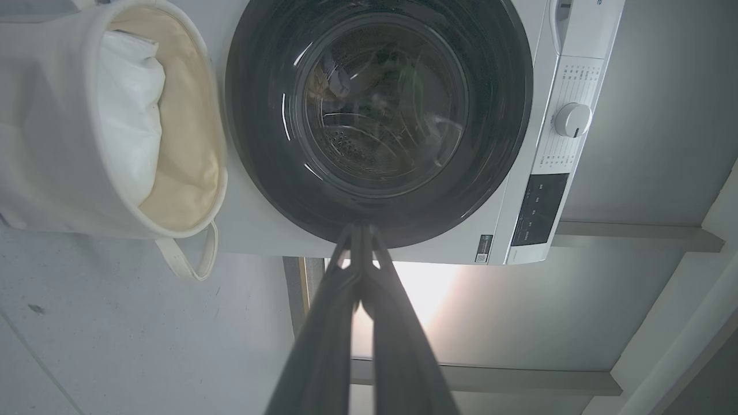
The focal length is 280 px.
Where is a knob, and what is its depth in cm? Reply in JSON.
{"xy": [572, 119], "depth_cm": 46.5}
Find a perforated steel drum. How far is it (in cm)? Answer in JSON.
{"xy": [358, 144], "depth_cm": 53.3}
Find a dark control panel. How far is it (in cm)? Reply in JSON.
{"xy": [539, 202], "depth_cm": 53.7}
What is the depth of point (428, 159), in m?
0.513
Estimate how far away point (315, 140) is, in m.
0.533
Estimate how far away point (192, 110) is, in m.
0.480
